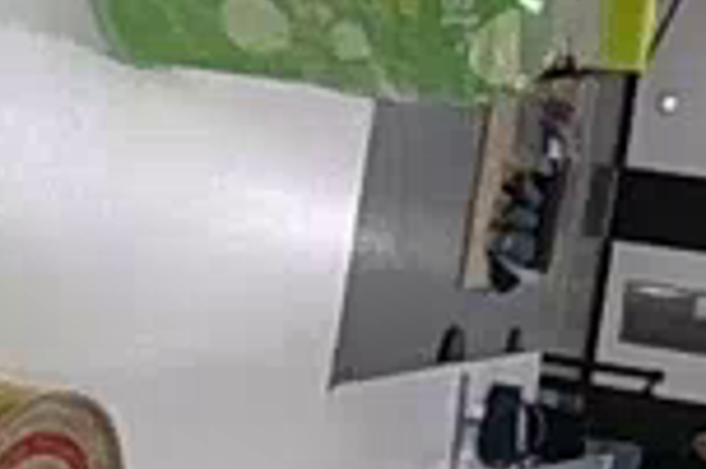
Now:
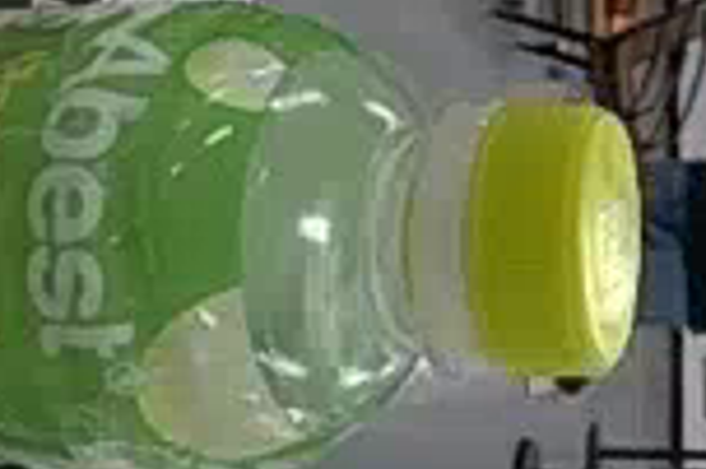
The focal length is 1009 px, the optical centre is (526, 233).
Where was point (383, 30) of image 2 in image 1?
out of view
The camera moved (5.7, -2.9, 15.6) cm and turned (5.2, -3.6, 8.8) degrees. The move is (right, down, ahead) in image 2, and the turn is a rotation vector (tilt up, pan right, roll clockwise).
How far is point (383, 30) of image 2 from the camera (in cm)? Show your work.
Same point in image 1: out of view, so can't triangulate
Depth ~ 284.1 cm
